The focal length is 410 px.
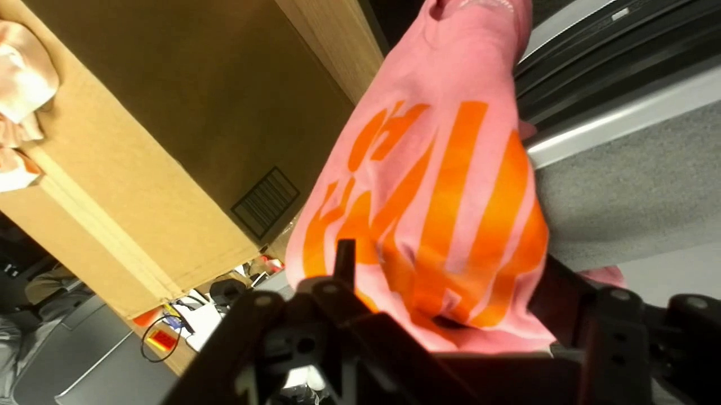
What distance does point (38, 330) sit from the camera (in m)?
1.827

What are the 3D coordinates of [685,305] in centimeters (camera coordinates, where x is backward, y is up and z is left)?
(-11.2, -2.7, -8.8)

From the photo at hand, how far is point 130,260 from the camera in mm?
467

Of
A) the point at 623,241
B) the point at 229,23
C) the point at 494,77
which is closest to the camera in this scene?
the point at 494,77

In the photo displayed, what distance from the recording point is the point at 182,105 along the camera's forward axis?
1.169ft

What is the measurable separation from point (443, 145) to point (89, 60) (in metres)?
0.301

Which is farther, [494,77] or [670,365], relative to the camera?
[494,77]

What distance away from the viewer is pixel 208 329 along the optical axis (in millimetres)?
1102

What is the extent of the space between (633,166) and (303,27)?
1.484 feet

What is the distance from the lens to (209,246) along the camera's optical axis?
0.386 m

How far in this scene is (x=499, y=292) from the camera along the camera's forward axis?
0.152 m

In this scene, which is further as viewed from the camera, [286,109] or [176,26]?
[286,109]

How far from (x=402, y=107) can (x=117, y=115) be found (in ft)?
0.840

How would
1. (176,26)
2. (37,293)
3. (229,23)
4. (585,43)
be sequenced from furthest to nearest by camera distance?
1. (37,293)
2. (585,43)
3. (229,23)
4. (176,26)

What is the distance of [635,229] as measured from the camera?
157 millimetres

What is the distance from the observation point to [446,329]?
16.8 centimetres

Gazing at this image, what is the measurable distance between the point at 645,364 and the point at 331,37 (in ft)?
1.613

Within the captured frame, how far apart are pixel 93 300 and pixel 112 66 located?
192.0 cm

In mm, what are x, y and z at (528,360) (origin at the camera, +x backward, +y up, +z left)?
(-95, -36, -38)

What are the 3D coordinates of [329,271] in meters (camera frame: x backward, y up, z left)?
(-0.189, -0.031, 0.015)

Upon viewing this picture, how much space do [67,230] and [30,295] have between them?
2.049 m

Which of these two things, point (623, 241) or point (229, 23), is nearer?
point (623, 241)

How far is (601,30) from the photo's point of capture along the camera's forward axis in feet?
1.949
